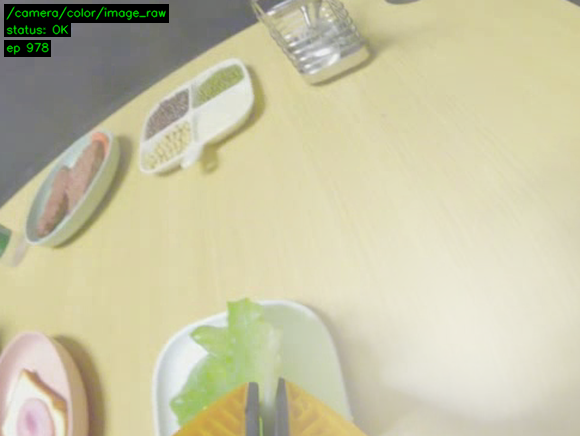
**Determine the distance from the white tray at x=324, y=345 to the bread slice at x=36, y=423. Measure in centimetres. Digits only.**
30.8

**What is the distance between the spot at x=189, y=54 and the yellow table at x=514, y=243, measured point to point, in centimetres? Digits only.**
70.2

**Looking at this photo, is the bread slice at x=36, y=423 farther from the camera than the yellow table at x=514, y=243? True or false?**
true

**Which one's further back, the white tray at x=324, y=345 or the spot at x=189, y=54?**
spot at x=189, y=54

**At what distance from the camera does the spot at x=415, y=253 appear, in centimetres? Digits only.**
23.4

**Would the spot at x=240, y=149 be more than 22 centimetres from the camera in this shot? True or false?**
true

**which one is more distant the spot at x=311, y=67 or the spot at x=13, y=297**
spot at x=13, y=297

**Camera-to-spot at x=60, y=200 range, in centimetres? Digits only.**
52.1

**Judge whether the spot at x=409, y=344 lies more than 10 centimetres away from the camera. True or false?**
true

